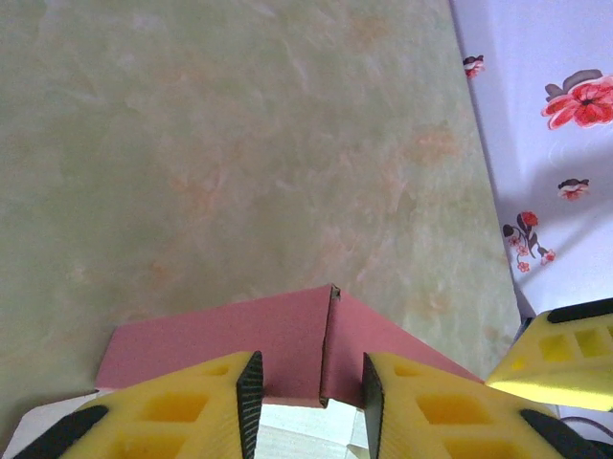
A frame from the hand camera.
I want to know how far the point at (431,215) is from the camera.
43.4 centimetres.
What depth does the camera see the point at (177,158) at?
20.9 centimetres.
Work out how far the point at (251,18) is from the camera's viewpoint.
26.3 centimetres.
The point at (58,103) closer than 30 centimetres to the lens? Yes or no?
Yes.
